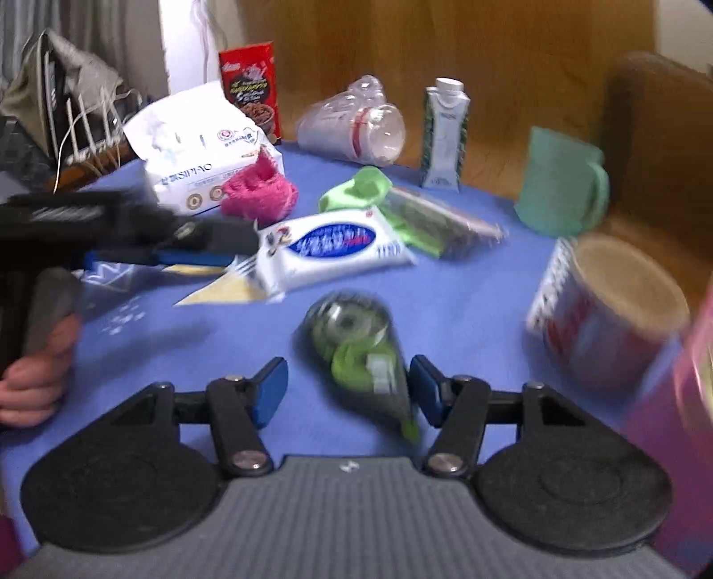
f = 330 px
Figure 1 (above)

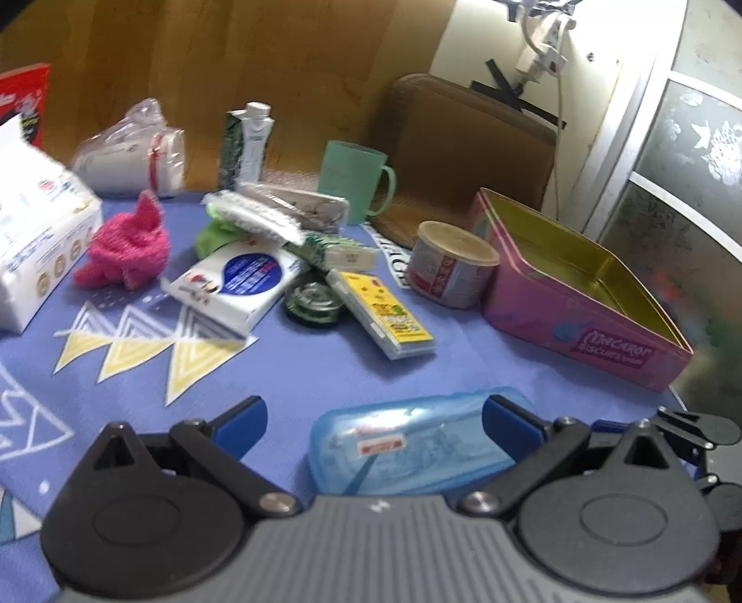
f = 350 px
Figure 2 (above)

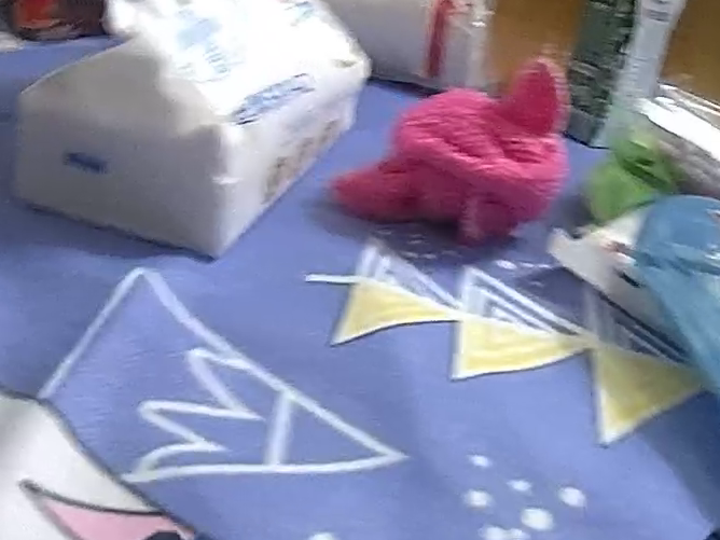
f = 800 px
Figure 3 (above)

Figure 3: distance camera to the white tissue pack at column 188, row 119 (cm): 23
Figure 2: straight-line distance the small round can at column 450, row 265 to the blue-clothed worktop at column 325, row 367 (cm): 15
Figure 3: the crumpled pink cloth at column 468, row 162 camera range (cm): 28
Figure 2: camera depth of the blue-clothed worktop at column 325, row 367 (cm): 22
